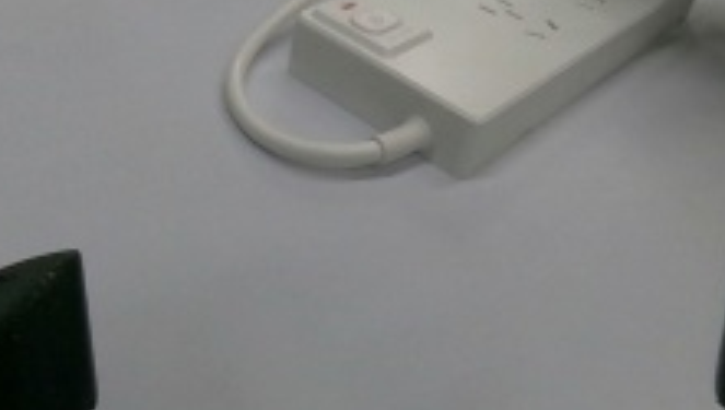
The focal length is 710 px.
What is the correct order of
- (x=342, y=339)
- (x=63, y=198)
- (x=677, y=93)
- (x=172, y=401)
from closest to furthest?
(x=172, y=401), (x=342, y=339), (x=63, y=198), (x=677, y=93)

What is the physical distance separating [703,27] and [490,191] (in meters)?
0.21

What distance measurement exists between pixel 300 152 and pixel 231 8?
11.1 centimetres

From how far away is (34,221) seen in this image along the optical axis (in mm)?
206

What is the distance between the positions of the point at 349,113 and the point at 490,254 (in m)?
0.08

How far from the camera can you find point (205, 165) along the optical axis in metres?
0.24

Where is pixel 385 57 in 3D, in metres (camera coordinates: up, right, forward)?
(0.053, 0.008, 0.259)

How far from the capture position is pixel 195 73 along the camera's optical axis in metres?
0.28

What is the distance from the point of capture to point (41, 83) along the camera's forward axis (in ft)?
0.84

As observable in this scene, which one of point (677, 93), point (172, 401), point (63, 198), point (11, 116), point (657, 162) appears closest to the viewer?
point (172, 401)

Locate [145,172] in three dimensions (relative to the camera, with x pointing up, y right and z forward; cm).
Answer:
(1.1, -7.1, 23.0)

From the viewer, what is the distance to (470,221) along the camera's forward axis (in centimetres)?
23.8

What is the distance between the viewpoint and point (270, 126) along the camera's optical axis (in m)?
0.25

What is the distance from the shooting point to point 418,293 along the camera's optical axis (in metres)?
0.21

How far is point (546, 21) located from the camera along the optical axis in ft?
0.99

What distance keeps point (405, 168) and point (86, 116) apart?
0.11 meters

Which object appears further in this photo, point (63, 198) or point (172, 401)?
point (63, 198)

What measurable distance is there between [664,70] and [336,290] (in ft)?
0.71

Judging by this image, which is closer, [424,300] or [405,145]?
[424,300]

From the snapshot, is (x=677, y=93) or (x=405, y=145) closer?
(x=405, y=145)

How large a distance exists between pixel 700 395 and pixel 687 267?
52 mm

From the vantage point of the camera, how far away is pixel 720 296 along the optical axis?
229mm

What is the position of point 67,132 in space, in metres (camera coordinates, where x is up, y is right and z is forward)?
(0.024, -0.100, 0.238)
